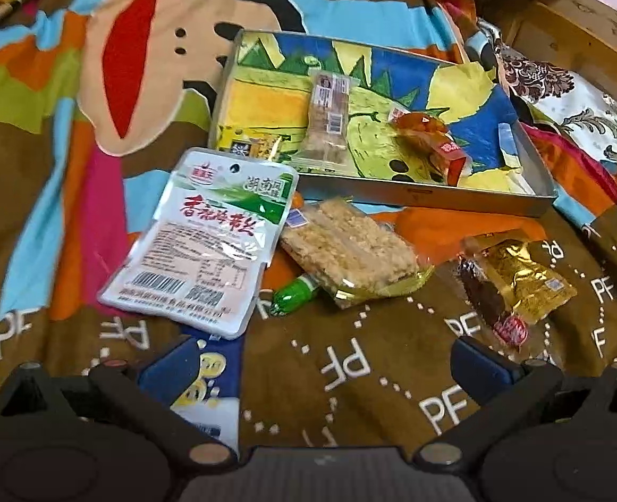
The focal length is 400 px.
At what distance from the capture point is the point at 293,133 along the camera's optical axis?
387 millimetres

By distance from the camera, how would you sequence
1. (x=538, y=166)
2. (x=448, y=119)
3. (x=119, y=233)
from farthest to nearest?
(x=448, y=119) → (x=538, y=166) → (x=119, y=233)

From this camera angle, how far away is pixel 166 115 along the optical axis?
348 millimetres

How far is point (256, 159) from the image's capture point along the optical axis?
0.284 metres

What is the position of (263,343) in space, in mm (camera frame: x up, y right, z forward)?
(-55, -27, 230)

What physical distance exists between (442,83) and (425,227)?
0.880ft

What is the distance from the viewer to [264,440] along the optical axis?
174 mm

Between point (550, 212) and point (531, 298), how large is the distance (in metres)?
0.159

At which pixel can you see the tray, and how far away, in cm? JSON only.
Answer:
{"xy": [478, 191], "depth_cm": 33.5}

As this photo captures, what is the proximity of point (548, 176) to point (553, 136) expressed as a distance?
9.7 centimetres

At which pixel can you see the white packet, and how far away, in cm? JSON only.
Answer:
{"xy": [205, 241], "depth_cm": 27.0}

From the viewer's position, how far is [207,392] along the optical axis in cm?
18.1

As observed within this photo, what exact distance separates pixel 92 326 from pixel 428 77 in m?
0.493

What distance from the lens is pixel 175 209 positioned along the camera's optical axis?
0.284m

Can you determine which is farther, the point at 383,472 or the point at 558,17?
the point at 558,17

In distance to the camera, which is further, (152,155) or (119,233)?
(152,155)

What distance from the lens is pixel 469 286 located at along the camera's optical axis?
0.290 meters

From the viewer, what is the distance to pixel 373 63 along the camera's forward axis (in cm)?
47.2

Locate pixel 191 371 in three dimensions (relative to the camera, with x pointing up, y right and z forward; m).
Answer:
(-0.039, -0.038, 0.121)
